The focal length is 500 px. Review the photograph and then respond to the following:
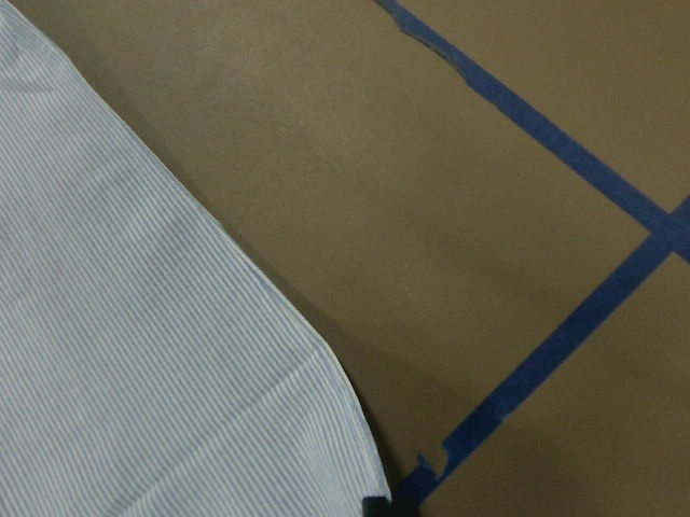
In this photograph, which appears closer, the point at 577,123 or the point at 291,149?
the point at 577,123

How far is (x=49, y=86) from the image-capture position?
0.847 ft

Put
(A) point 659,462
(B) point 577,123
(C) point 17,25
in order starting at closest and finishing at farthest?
(A) point 659,462 → (B) point 577,123 → (C) point 17,25

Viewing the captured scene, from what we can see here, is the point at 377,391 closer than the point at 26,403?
Yes

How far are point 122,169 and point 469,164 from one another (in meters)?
0.163

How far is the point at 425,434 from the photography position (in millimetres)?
189

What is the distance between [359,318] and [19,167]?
191mm

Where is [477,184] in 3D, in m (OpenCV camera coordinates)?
(0.054, -0.030, 0.206)

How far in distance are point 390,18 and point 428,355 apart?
15.4 centimetres

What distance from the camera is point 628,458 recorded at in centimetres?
17.4

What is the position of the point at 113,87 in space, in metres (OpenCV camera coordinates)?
(-0.118, -0.086, 0.252)

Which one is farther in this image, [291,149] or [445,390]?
[291,149]

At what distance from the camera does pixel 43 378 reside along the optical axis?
219 mm

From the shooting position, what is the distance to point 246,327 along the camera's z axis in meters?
0.209

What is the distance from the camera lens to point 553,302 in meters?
0.190

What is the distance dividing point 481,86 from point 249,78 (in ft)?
0.353

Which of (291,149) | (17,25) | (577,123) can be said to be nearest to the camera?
(577,123)

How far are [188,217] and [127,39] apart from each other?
107mm

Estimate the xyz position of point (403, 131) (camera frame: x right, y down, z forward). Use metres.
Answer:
(0.025, -0.055, 0.217)

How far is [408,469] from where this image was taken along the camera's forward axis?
7.37 inches

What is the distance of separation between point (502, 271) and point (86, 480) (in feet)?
0.622

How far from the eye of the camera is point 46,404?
216 mm

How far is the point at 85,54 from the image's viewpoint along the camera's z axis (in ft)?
0.854
